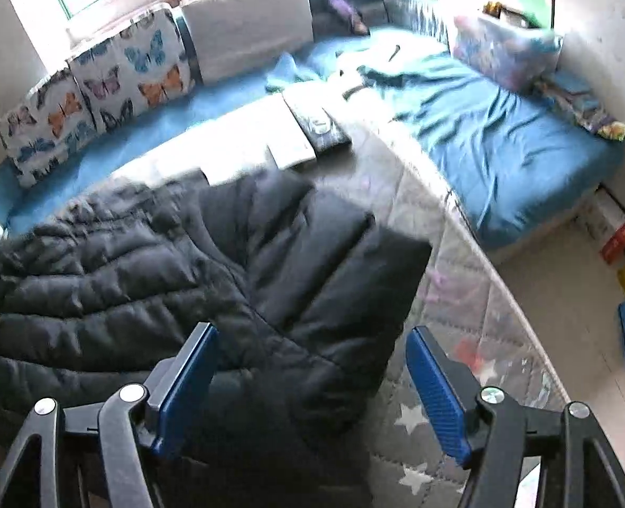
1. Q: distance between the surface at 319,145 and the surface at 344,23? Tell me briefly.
About 114.2 centimetres, straight-line.
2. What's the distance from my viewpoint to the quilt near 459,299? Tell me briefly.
22.0 centimetres from the camera.
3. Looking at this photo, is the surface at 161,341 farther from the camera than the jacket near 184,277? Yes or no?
No
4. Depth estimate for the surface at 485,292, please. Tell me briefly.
Close to 21.7 centimetres.
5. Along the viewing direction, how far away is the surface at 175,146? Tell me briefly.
40.0 centimetres, roughly.
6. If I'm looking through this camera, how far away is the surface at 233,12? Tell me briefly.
Estimated at 99.2 centimetres.
